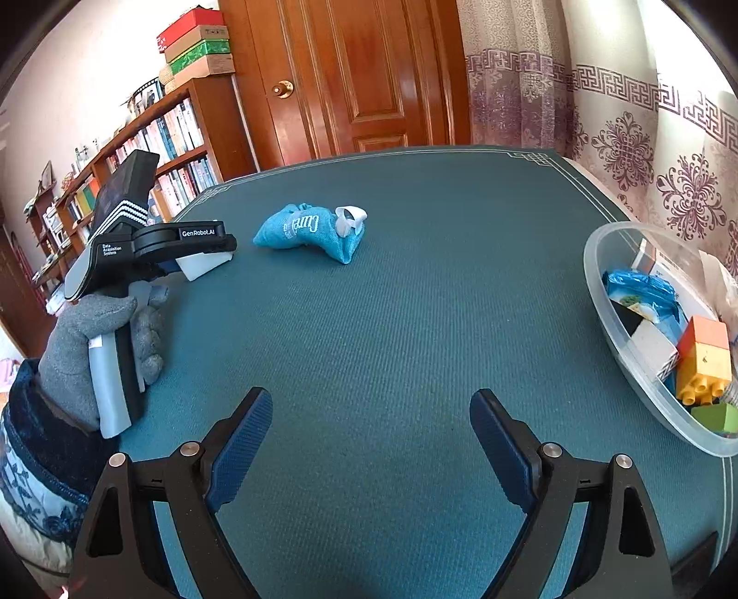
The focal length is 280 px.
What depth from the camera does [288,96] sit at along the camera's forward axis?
76.9cm

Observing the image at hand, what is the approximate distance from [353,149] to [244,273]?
2.789ft

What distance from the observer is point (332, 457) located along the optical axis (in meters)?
0.132

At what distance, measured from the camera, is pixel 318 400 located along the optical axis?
0.517 feet

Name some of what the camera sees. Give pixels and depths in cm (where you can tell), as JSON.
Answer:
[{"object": "sponge", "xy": [203, 266], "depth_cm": 26.9}, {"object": "clear plastic bin", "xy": [612, 336]}, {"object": "mat", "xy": [391, 322], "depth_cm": 18.9}]

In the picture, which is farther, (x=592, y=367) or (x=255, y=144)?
(x=255, y=144)

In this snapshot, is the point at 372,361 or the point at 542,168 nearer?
the point at 372,361

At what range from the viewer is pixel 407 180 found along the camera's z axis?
35.3 centimetres

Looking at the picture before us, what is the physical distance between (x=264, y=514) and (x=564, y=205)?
400 millimetres

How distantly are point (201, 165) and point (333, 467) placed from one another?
3.770ft

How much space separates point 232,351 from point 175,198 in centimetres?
117.8

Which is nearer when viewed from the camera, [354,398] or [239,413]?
[239,413]

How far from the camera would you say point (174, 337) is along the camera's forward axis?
218mm

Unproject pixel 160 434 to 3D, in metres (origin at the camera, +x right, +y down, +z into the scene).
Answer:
(-0.151, 0.089, 0.149)

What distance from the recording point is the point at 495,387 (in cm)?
14.3

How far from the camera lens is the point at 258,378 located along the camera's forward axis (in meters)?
0.174

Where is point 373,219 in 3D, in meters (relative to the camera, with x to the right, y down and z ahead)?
(0.003, -0.099, 0.291)

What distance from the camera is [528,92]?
0.356m
